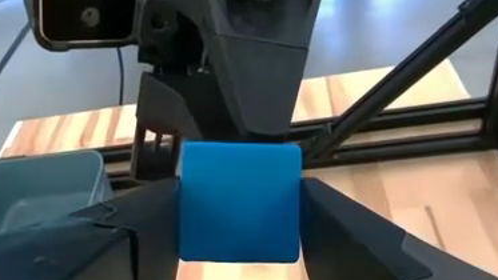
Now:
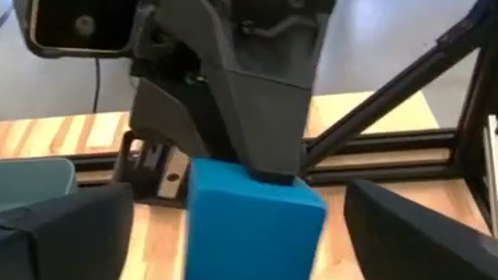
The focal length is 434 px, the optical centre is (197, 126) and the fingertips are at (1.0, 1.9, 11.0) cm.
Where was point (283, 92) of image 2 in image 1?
[278, 53]
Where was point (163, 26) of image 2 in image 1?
[159, 3]
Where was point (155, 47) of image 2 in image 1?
[156, 32]
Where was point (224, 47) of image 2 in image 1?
[217, 11]
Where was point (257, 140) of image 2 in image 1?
[249, 103]
